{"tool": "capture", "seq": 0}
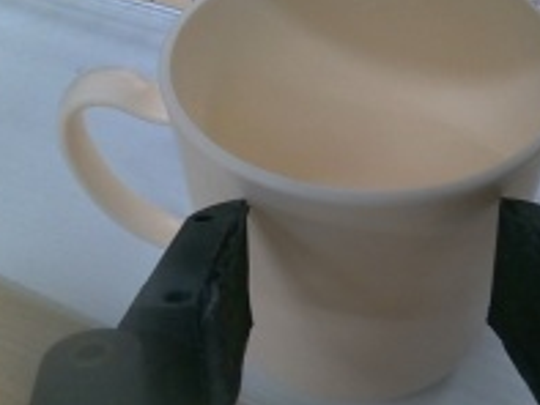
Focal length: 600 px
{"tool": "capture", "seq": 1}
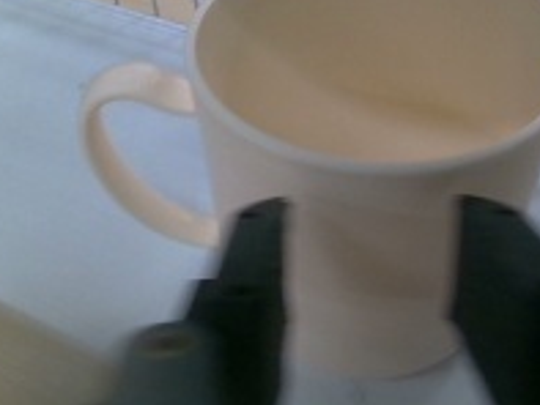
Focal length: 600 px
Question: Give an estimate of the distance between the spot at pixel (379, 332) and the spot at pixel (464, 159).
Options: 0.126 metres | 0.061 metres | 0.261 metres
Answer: 0.061 metres

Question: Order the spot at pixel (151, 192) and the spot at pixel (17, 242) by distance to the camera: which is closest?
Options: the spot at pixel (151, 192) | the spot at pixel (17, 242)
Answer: the spot at pixel (151, 192)

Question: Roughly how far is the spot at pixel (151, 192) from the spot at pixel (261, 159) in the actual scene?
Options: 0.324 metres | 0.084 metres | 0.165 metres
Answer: 0.084 metres

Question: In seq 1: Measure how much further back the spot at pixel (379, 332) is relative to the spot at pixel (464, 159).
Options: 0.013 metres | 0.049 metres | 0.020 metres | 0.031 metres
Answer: 0.049 metres

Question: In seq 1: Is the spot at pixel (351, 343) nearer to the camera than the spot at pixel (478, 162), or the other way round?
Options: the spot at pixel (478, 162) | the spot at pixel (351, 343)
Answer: the spot at pixel (478, 162)

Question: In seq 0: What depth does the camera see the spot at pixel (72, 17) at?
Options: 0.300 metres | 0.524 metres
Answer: 0.300 metres

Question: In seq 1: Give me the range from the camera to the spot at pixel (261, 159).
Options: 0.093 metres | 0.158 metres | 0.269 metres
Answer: 0.093 metres

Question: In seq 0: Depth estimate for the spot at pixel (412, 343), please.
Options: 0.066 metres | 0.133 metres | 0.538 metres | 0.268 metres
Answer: 0.133 metres

